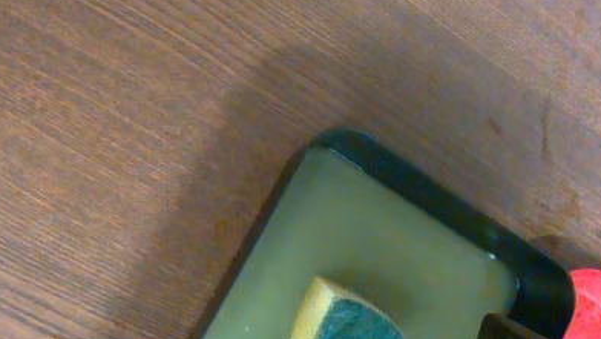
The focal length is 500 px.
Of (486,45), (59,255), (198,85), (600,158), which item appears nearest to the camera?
(59,255)

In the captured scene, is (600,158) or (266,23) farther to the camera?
(600,158)

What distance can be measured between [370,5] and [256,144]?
113 mm

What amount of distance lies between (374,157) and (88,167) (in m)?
0.16

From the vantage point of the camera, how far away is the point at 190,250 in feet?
0.89

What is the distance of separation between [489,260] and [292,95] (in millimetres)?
165

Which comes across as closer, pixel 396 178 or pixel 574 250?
pixel 396 178

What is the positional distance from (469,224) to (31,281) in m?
0.25

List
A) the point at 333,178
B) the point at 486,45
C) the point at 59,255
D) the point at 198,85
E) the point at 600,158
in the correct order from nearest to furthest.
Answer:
the point at 59,255
the point at 198,85
the point at 333,178
the point at 486,45
the point at 600,158

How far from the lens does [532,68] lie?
0.35 metres

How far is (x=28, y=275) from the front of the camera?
0.785 feet

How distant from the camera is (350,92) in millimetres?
307

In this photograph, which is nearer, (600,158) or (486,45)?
(486,45)

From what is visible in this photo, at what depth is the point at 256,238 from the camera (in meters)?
0.28

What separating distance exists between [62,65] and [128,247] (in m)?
0.10

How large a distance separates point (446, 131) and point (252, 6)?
14.5 cm

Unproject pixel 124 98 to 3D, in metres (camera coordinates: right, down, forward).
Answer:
(-0.095, -0.038, 0.259)

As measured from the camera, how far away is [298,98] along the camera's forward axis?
29.5 centimetres

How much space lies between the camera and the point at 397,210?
1.021 feet

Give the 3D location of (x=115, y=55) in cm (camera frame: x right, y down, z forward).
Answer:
(-9.9, -6.1, 25.8)

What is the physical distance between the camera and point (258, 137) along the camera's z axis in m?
0.28

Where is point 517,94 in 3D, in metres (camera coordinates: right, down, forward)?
(0.141, -0.050, 0.350)

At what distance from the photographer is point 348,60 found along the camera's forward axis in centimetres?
30.7
